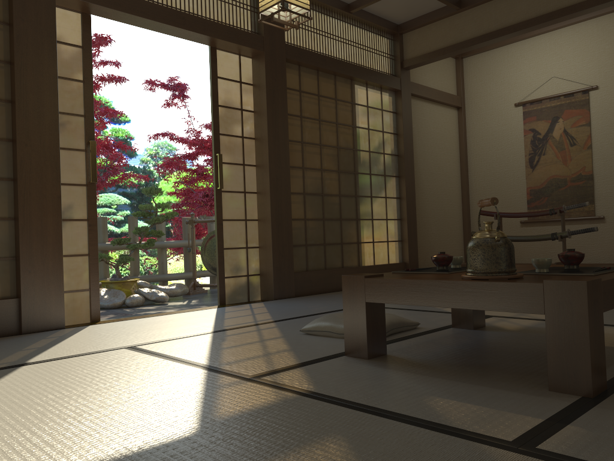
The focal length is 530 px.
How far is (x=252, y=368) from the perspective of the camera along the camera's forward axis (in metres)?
2.15

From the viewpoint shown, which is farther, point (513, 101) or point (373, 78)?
point (513, 101)

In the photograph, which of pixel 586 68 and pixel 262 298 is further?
pixel 586 68

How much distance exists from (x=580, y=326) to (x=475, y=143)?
19.1ft

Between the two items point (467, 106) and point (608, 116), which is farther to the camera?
point (467, 106)

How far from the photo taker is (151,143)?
10688 millimetres

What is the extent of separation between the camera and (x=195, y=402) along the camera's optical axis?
1.71 metres

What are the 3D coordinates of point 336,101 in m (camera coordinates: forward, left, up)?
(5.53, -0.31, 1.34)

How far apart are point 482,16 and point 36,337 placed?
505 cm

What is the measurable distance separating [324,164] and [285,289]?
4.50ft

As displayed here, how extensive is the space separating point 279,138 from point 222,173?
25.4 inches

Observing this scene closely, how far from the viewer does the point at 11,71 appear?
340 cm

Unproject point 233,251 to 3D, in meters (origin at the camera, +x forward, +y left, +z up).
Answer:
(4.69, 0.65, -0.19)

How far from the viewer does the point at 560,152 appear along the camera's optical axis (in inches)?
247

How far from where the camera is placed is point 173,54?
36.0 feet

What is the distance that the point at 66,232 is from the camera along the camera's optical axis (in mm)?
3717

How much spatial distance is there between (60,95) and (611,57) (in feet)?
18.4

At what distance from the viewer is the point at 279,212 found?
15.8 ft

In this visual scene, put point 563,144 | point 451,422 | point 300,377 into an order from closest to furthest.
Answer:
1. point 451,422
2. point 300,377
3. point 563,144

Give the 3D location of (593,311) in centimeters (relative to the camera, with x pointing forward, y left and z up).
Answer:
(162, -87, -25)

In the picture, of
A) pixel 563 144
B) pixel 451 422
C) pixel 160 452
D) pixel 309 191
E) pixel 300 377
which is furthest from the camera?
pixel 563 144

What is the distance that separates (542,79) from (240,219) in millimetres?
4194

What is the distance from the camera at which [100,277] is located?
6485 mm
